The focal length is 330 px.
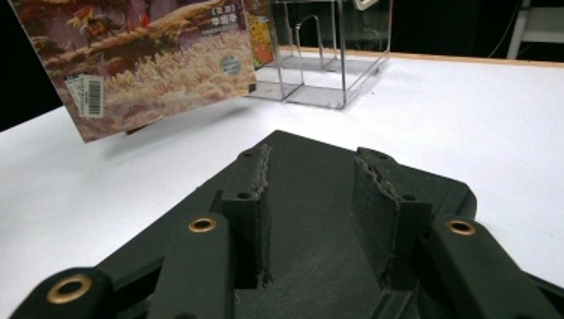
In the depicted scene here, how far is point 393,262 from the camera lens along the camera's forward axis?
7.7cm

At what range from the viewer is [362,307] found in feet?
0.440

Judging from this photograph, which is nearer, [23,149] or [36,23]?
[36,23]

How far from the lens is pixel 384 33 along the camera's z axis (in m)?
0.407

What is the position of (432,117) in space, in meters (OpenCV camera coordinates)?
(0.147, -0.041, 0.315)

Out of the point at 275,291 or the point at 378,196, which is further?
the point at 275,291

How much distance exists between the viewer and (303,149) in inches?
9.37

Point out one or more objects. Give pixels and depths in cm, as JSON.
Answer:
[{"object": "cover", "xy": [314, 208], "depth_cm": 18.6}]

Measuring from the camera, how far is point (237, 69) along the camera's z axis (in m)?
0.381

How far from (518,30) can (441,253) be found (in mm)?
1850

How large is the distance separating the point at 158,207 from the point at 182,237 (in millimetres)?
220

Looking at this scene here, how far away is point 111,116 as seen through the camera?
0.338m

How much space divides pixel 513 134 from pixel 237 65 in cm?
28.3

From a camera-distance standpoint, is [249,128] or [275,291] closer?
[275,291]

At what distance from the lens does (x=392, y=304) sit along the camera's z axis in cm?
13.3

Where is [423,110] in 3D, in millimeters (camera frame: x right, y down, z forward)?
(144, -50, 328)

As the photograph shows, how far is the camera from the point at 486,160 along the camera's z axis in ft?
0.823

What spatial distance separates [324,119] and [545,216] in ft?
0.671
